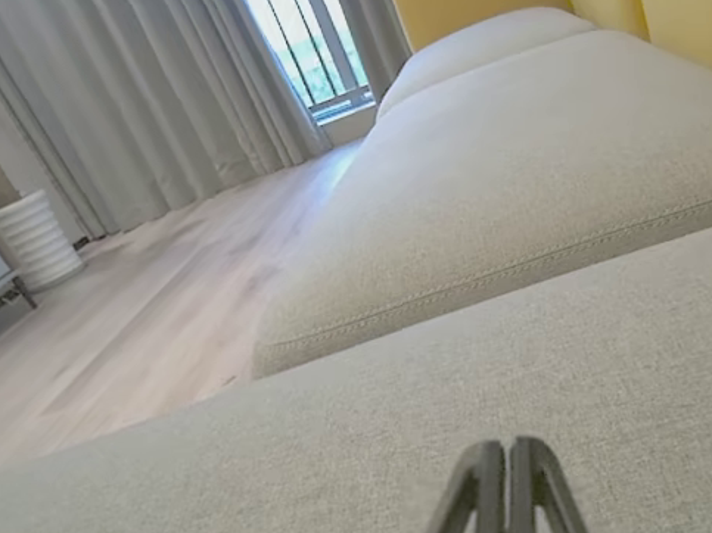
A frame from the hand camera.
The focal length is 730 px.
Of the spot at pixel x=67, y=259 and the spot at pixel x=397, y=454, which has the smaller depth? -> the spot at pixel x=397, y=454
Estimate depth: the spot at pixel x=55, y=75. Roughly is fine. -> about 3.9 metres
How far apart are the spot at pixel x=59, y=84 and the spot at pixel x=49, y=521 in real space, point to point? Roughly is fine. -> about 3.9 metres
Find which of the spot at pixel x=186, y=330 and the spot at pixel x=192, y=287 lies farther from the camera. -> the spot at pixel x=192, y=287
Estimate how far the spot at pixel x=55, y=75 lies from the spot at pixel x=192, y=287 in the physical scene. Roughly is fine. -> about 2.0 metres
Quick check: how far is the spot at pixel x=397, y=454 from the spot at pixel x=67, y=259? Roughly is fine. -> about 3.4 metres
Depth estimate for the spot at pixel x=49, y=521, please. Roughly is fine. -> about 0.4 metres
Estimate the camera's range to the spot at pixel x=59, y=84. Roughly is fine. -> about 3.9 metres
